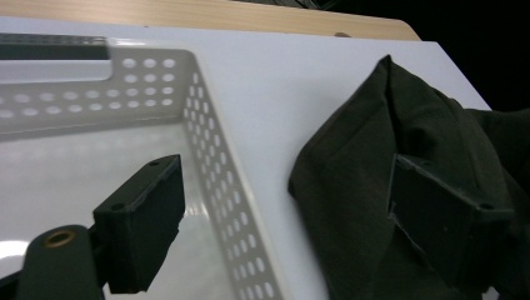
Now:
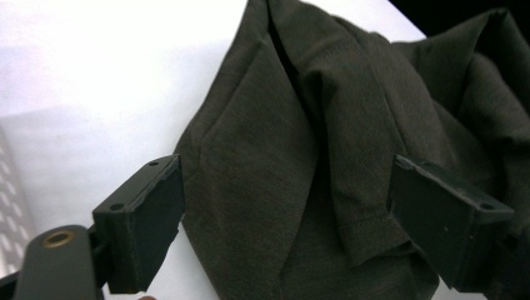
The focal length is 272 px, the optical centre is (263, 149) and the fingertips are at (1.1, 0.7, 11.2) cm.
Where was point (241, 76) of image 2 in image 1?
[364, 122]
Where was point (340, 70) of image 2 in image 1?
[438, 132]
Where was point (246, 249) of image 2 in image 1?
[359, 243]
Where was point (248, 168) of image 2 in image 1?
[363, 187]
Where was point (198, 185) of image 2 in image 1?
[317, 192]
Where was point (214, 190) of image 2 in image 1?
[336, 198]
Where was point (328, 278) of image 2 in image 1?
[401, 278]
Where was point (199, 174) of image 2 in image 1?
[318, 184]
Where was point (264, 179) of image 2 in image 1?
[372, 197]
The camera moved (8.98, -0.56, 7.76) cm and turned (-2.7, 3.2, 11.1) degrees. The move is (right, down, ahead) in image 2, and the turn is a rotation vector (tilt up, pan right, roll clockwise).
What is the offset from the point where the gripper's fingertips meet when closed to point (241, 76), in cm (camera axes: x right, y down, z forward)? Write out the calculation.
Same point in image 1: (364, 122)
Lens distortion: small
Without the rotation = (364, 122) rotated by (2.7, -3.2, -11.1) degrees = (340, 92)
Shift in x = 340 − 241 = 99 px
Pixels from centre = 340 − 263 = 77 px
Depth = (focal length × move right − pixels from centre × move ahead) ÷ shift = (272 × 8.98 − 77 × 7.76) ÷ 99 = (2442.56 − 597.52) ÷ 99 = 1845.04 ÷ 99 = 18.6 cm
Right of the camera = (x − centre x) × depth ÷ focal length = (241 − 263) × 18.6 ÷ 272 = -1.5 cm
Down from the camera = (y − centre y) × depth ÷ focal length = (76 − 149) × 18.6 ÷ 272 = -5.0 cm
Offset = (right, down, depth) − fingertips = (-1.5, -5.0, 18.6) − (1.1, 0.7, 11.2) = (-2.6, -5.7, 7.4) cm
Between the fingers? no
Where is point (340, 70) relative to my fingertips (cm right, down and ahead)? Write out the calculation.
Same point in image 1: (438, 132)
Lens distortion: small
Without the rotation = (438, 132) rotated by (2.7, -3.2, -11.1) degrees = (411, 89)
Shift in x = 411 − 340 = 71 px
Pixels from centre = 411 − 263 = 148 px
Depth = (focal length × move right − pixels from centre × move ahead) ÷ shift = (272 × 8.98 − 148 × 7.76) ÷ 71 = (2442.56 − 1148.48) ÷ 71 = 1294.08 ÷ 71 = 18.2 cm
Right of the camera = (x − centre x) × depth ÷ focal length = (340 − 263) × 18.2 ÷ 272 = 5.2 cm
Down from the camera = (y − centre y) × depth ÷ focal length = (70 − 149) × 18.2 ÷ 272 = -5.3 cm
Offset = (right, down, depth) − fingertips = (5.2, -5.3, 18.2) − (1.1, 0.7, 11.2) = (4.1, -6.0, 7.0) cm
Between the fingers? no
